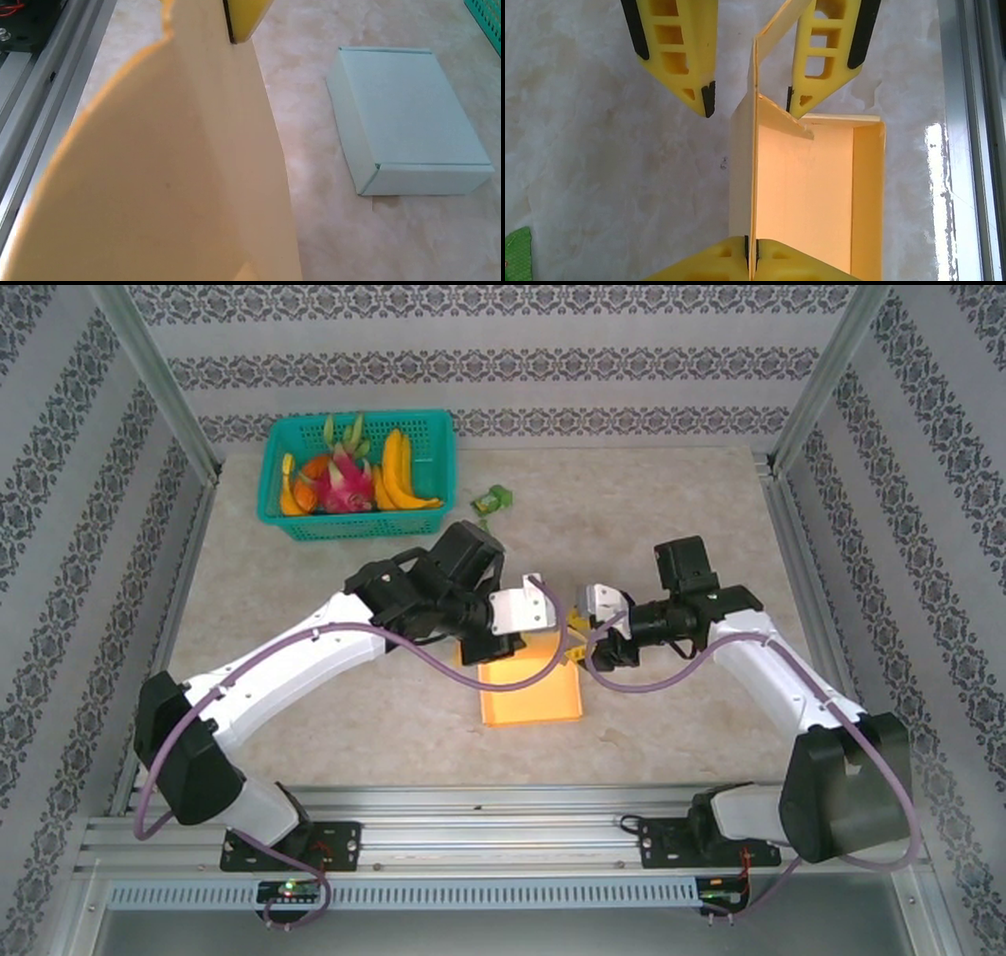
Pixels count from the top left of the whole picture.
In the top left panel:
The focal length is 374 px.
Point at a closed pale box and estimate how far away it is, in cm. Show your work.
Pixel: (408, 120)
Edges: (340, 140), (460, 102)
Apparent size = √((460 − 340)² + (140 − 102)²) = 126 px
Actual size ≈ 11.3 cm
Distance = focal length × actual size / apparent size = 374 × 11.3 / 126 = 33.5 cm
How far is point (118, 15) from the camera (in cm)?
42.7
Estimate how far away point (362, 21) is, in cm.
47.4
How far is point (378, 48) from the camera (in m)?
0.374
